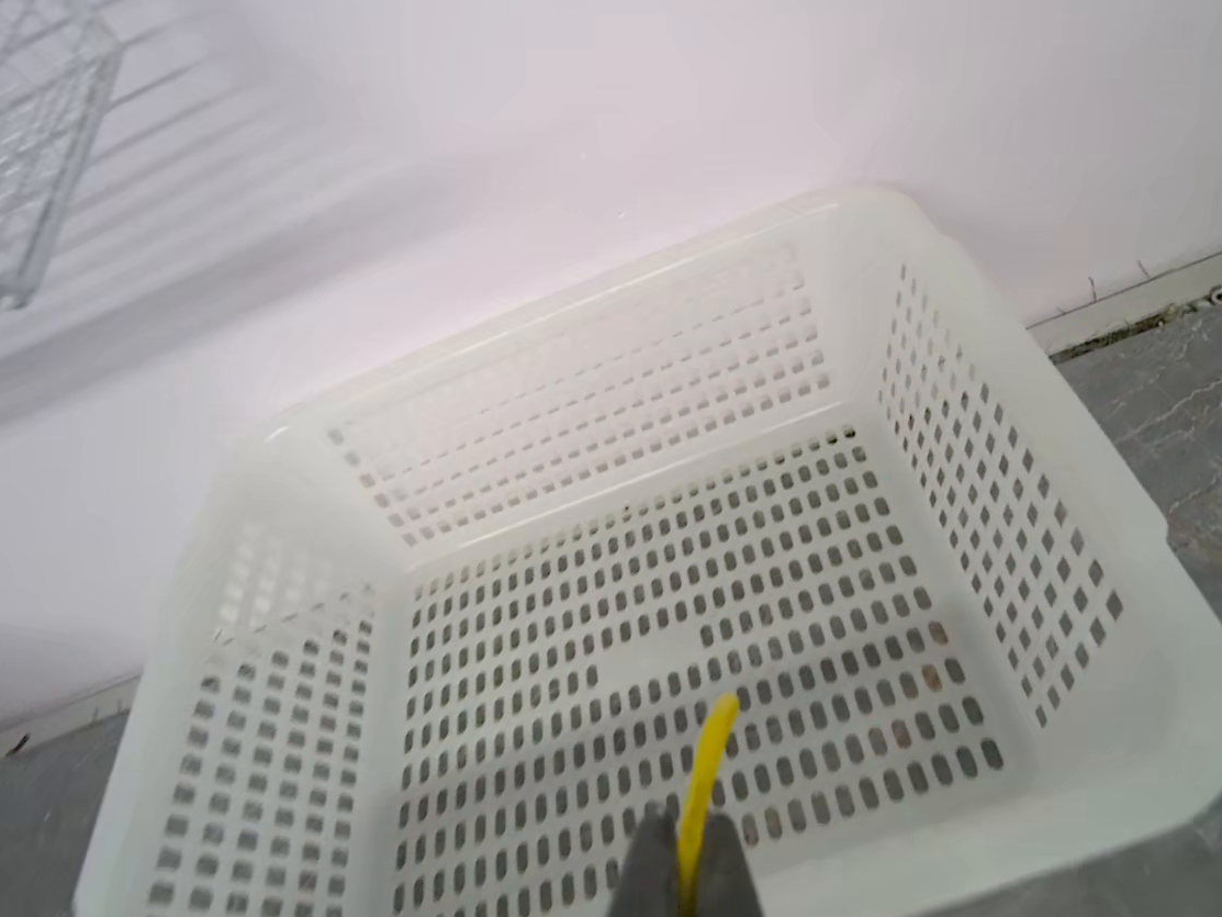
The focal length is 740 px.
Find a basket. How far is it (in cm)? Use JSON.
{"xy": [758, 473], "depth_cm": 38.4}
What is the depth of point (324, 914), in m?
0.293
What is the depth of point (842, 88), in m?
0.314
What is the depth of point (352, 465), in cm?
38.3
